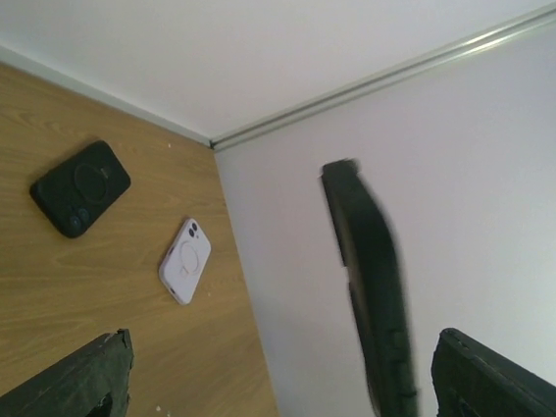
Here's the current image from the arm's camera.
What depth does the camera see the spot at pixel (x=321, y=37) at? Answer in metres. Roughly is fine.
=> 0.61
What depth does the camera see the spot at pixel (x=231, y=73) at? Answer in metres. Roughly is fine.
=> 0.65
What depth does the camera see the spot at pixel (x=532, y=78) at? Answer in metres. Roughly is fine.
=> 0.73
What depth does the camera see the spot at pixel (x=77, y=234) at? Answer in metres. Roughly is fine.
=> 0.44
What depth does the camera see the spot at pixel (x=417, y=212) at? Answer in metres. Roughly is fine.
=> 0.79
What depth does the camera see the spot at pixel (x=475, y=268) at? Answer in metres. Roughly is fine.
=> 0.75
